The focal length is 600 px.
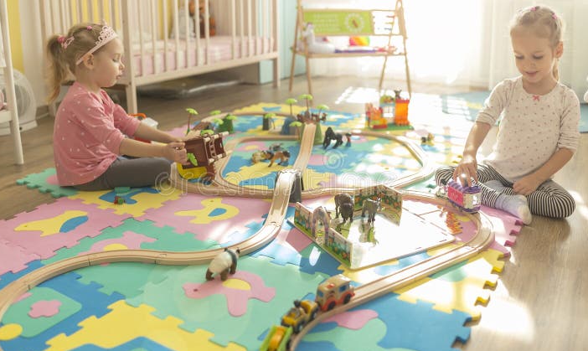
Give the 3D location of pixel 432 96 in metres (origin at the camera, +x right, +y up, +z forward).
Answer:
(0.84, 0.48, 3.68)

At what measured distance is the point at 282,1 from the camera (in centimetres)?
432

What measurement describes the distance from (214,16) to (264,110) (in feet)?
3.85

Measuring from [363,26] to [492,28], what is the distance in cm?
81

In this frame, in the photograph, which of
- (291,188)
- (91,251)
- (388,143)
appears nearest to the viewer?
(91,251)

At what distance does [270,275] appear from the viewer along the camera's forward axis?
4.64 ft

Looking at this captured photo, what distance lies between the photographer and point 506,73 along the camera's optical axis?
3789 millimetres

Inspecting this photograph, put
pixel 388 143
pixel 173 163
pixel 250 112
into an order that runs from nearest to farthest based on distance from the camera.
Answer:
pixel 173 163, pixel 388 143, pixel 250 112

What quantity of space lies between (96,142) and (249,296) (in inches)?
38.3

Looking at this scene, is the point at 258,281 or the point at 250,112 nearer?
the point at 258,281

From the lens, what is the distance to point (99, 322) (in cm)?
122

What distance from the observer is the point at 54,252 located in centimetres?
154

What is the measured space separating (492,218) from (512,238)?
0.14 meters

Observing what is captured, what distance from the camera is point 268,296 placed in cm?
132

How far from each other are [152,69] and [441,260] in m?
2.03

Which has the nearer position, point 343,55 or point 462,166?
point 462,166

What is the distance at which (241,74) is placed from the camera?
420 centimetres

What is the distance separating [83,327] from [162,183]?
2.98 feet

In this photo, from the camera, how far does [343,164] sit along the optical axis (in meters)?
2.29

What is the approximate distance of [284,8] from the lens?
14.3ft

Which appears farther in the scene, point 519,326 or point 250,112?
point 250,112

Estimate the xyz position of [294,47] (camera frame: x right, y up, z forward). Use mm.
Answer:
(2, 829, 3903)

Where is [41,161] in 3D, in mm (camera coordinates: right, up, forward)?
(-990, 56, 2347)
